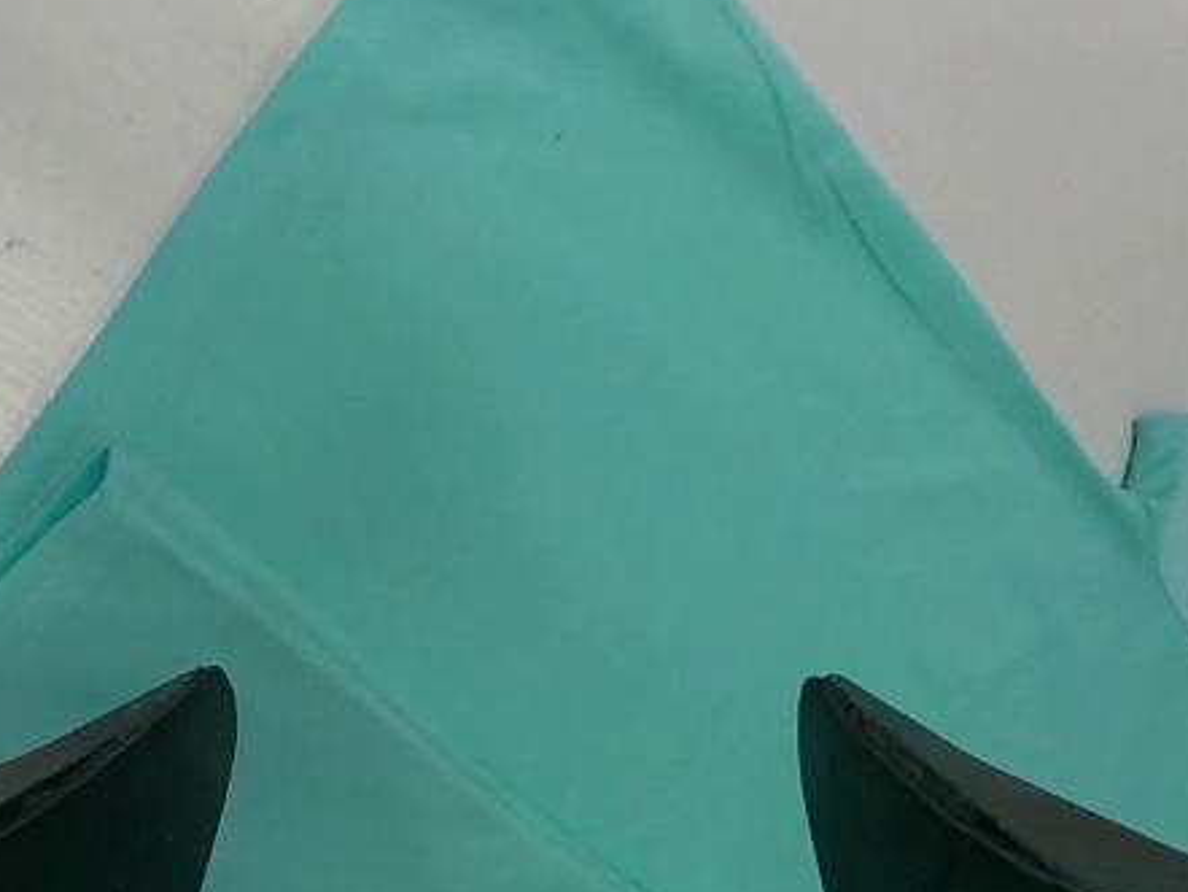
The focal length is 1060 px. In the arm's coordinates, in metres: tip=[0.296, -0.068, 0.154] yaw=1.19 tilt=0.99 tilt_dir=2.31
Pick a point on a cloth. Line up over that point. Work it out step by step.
Cloth: at (545, 410)
Going straight down, the gripper lands at: (234, 624)
Error right in the picture ~ 0.091 m
Error up in the picture ~ 0.059 m
Picture right, in the arm's axes = (cos(yaw), sin(yaw)) = (cos(1.19), sin(1.19)) = (0.372, 0.928)
Picture up, in the arm's axes = (-sin(yaw), cos(yaw)) = (-0.928, 0.372)
Move = error right * picture right + error up * picture up = 0.091 * (0.372, 0.928) + 0.059 * (-0.928, 0.372) = (-0.021, 0.106) m
Target = tip + move = (0.296, -0.068) + (-0.021, 0.106) = (0.275, 0.038) m
Length of the move = sqrt((-0.021)**2 + 0.106**2) = 0.108 m
Lined up before moving (within 0.02 m)? 0.108 >= 0.02, so no
